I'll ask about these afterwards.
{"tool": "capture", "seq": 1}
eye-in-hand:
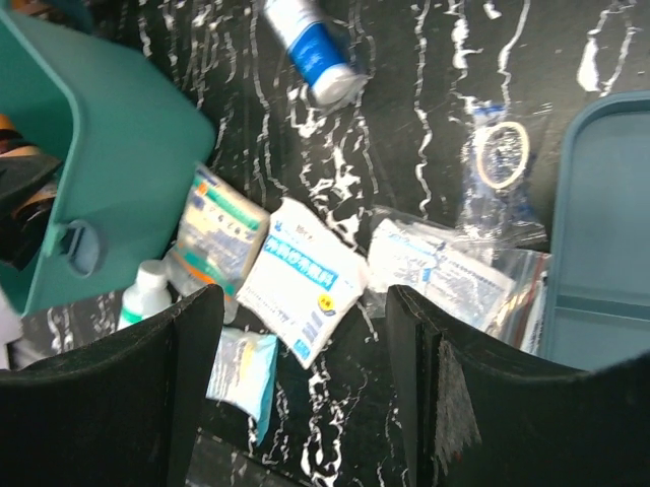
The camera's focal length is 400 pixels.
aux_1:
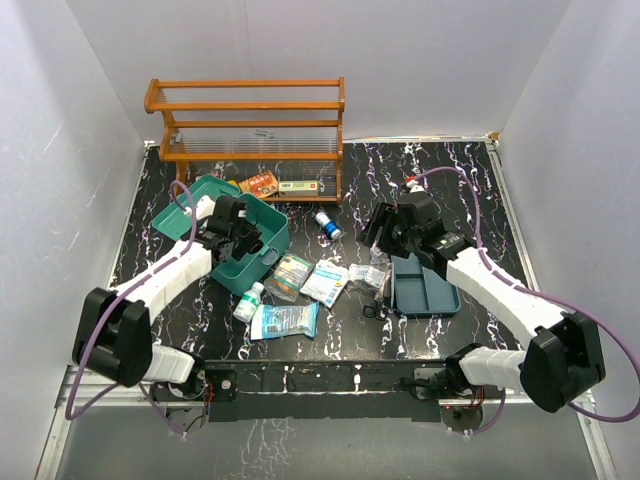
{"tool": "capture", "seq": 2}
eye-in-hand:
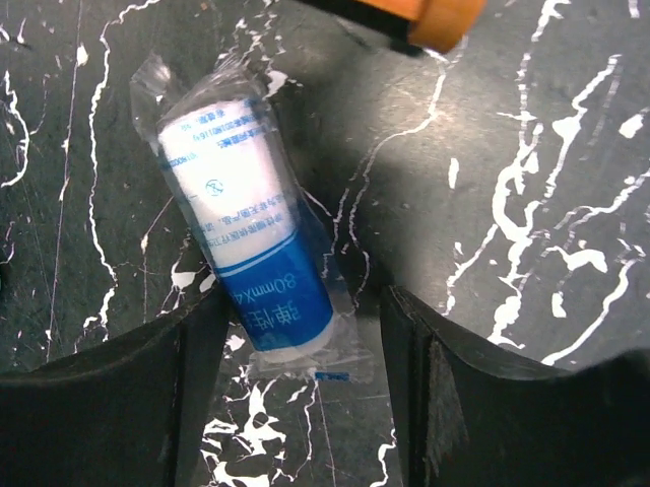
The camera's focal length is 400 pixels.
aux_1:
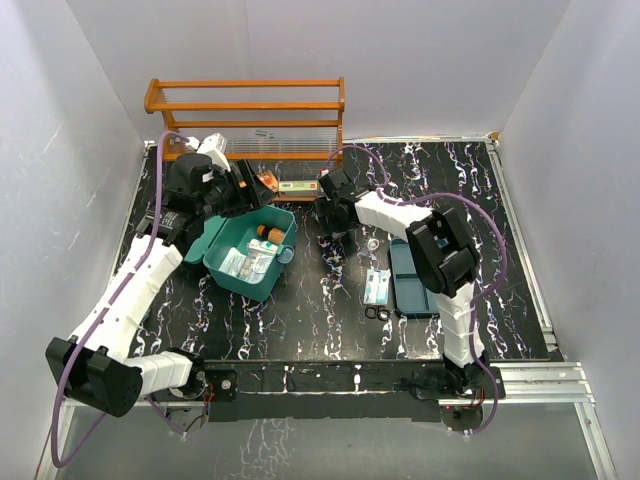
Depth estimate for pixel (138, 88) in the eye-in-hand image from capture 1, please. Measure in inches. 12.3
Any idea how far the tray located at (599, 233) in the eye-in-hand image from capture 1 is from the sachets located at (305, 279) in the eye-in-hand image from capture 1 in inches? 7.5
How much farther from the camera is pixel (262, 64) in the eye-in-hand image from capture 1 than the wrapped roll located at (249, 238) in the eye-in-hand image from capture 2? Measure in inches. 8.0
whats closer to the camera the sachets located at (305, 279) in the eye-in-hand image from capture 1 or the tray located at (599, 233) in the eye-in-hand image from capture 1 tray
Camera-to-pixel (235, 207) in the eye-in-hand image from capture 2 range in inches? 4.6
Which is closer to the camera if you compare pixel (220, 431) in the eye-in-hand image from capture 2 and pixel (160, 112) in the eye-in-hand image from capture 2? pixel (160, 112) in the eye-in-hand image from capture 2
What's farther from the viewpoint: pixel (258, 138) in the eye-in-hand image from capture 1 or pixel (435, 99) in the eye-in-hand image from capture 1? pixel (258, 138) in the eye-in-hand image from capture 1
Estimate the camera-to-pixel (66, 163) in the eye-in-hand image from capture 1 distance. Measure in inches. 10.3
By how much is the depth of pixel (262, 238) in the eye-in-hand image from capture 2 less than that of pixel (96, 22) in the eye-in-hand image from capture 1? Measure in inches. 12.0
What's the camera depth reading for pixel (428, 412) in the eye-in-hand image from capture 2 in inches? 3.4
